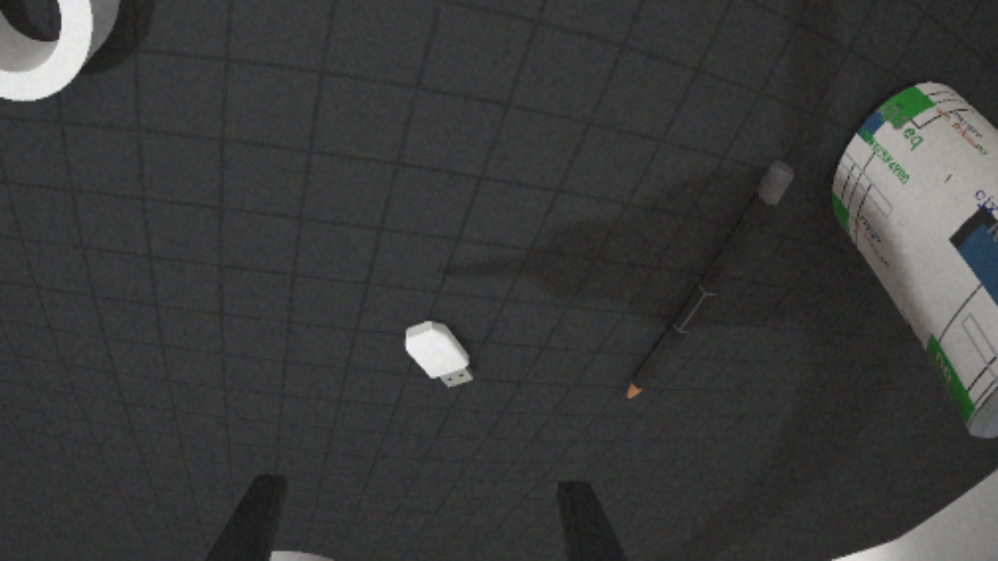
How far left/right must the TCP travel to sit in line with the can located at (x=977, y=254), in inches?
right by 6.3 in
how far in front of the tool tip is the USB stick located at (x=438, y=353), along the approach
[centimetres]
9.8 cm
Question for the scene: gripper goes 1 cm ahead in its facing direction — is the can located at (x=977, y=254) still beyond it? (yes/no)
yes
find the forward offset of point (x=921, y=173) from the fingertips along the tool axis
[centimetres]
5.5 cm
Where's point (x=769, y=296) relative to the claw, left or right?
right
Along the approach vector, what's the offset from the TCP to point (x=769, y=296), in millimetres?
117 mm
